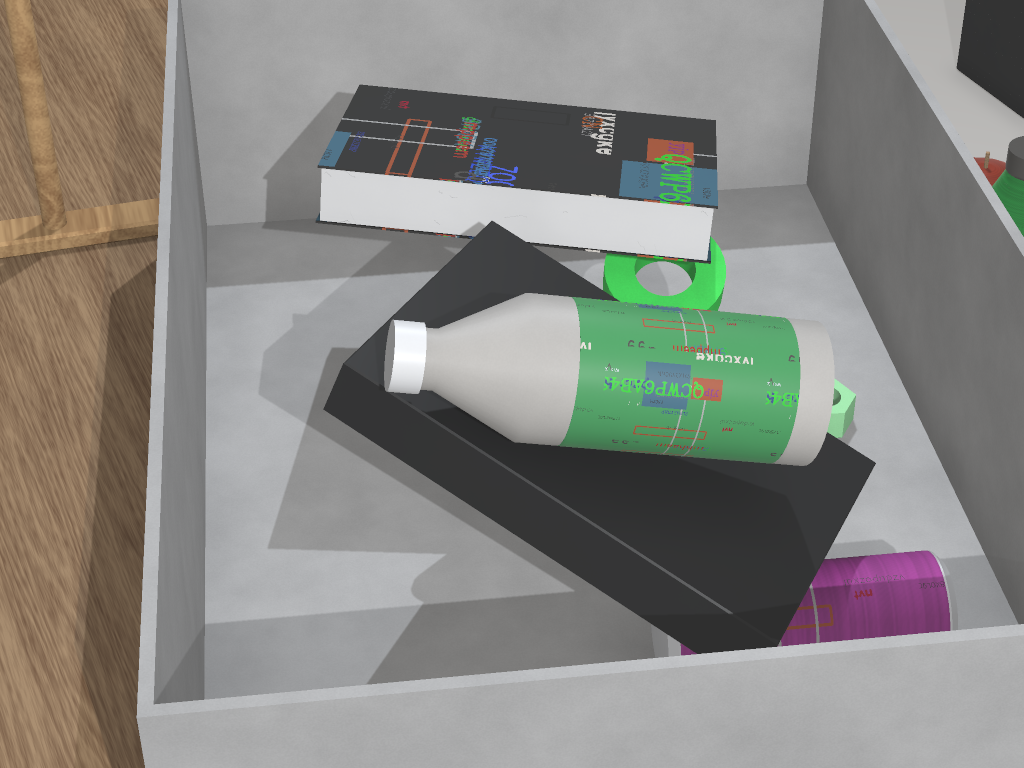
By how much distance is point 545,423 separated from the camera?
0.801 m

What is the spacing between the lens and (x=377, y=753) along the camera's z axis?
69.0 cm

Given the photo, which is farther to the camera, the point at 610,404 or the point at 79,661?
the point at 79,661

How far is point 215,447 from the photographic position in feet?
3.465

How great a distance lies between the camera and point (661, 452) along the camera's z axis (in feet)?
2.708

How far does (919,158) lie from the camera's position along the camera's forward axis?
1037mm

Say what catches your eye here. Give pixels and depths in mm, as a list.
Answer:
- bottle [628, 377]: 798 mm

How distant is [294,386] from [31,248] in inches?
8.94

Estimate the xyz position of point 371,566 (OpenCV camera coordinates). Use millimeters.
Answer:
(-70, 91, 977)

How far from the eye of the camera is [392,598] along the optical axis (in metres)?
0.958

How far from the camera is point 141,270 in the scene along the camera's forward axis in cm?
120.4

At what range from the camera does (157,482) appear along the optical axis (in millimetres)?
767

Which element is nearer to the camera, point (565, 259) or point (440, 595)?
point (440, 595)

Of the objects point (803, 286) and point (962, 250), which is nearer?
point (962, 250)

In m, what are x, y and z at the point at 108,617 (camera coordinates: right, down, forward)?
(-0.197, 0.114, 0.953)

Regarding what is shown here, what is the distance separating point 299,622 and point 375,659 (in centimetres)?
4.6

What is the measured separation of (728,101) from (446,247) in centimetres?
20.1

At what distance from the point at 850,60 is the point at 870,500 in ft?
0.939
